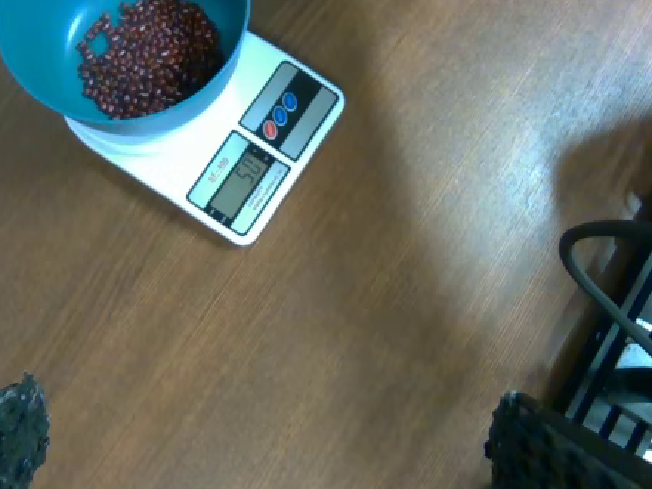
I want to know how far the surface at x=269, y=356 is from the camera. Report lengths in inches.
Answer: ~14.5 in.
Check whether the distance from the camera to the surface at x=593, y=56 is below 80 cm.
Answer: Yes.
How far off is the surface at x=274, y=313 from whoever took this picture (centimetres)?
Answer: ~37.5 cm.
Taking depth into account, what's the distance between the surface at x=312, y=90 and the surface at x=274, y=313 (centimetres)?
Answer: ~18.3 cm.
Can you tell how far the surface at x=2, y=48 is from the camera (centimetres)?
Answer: ~28.4 cm.
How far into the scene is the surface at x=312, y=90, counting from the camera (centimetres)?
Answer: ~39.3 cm.
